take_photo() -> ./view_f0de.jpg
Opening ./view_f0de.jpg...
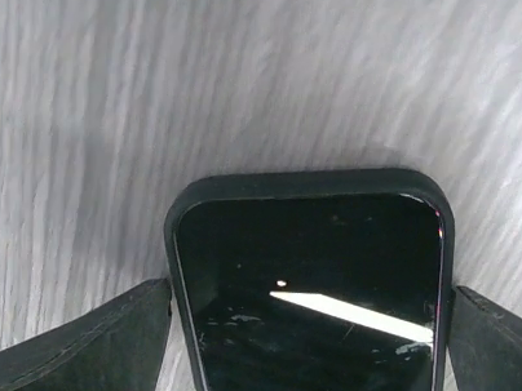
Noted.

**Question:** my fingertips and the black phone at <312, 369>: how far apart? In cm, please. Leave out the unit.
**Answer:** 2.2

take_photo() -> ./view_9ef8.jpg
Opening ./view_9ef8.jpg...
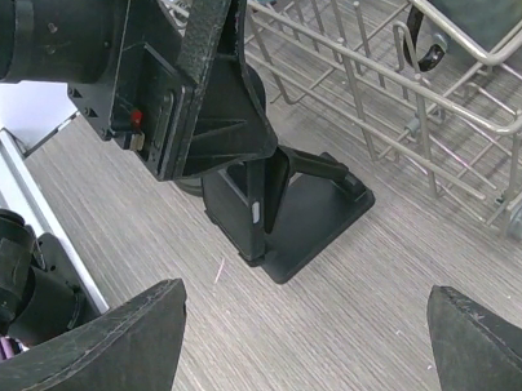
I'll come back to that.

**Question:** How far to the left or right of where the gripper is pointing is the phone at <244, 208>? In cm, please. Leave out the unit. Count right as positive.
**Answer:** -4.6

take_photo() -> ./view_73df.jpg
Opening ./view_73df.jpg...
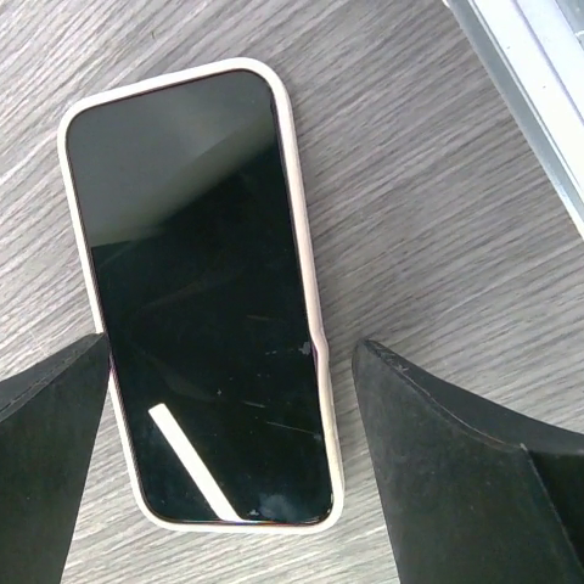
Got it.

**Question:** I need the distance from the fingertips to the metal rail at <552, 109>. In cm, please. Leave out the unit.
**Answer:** 11.3

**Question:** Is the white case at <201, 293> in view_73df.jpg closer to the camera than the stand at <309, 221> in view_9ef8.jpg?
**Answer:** yes

